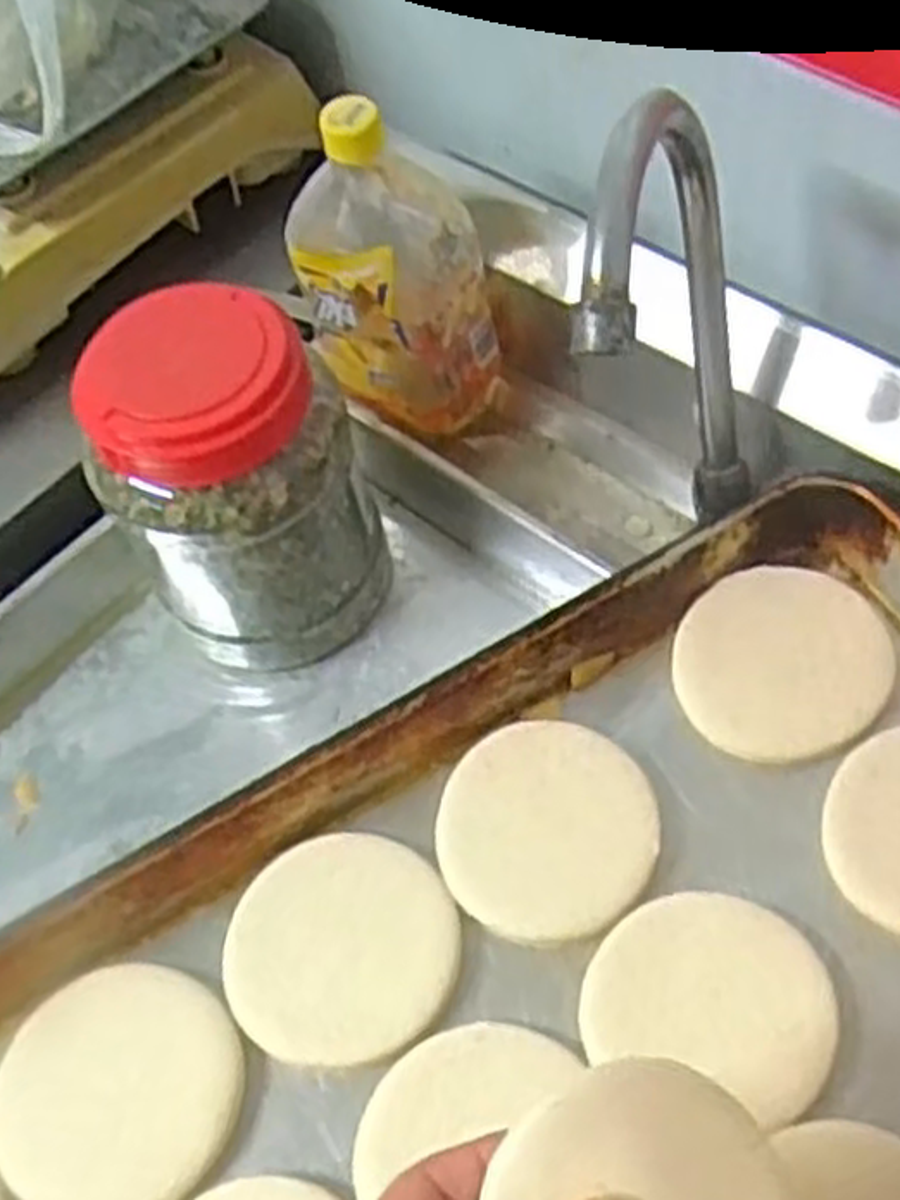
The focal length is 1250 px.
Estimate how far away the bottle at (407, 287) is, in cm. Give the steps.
Edge pixels: (336, 96), (447, 437)
Real span ≈ 20.3 cm
Span in the image = √((447 − 336)² + (437 − 96)²) = 359 px
Depth = focal length × real span ÷ span in the image = 1250 × 20.3 ÷ 359 = 70.7 cm
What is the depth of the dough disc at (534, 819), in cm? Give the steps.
Edge pixels: (434, 832), (661, 832)
Real span ≈ 10.2 cm
Span in the image = 661 − 434 = 227 px
Depth = focal length × real span ÷ span in the image = 1250 × 10.2 ÷ 227 = 56.2 cm
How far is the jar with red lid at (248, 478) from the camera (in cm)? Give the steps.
Edge pixels: (128, 303), (350, 643)
Real span ≈ 20.5 cm
Span in the image = √((350 − 128)² + (643 − 303)²) = 406 px
Depth = focal length × real span ÷ span in the image = 1250 × 20.5 ÷ 406 = 63.1 cm
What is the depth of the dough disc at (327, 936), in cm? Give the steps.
Edge pixels: (222, 950), (461, 950)
Real span ≈ 10.3 cm
Span in the image = 461 − 222 = 239 px
Depth = focal length × real span ÷ span in the image = 1250 × 10.3 ÷ 239 = 53.9 cm
